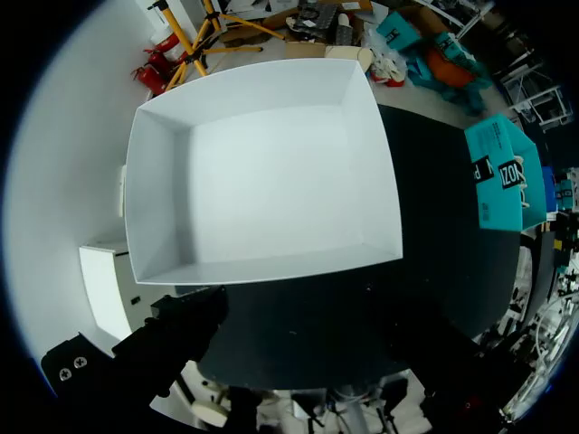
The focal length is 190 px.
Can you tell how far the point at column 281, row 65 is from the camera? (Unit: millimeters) Approximately 213 mm
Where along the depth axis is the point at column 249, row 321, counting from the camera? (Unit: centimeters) Approximately 34.6 cm
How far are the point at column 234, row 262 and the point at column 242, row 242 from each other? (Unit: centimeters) Approximately 4.1 cm
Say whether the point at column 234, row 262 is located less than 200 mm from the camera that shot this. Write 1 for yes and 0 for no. 0
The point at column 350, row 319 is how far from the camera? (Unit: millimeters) Approximately 347 mm
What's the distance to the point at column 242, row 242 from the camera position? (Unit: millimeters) Approximately 343 mm
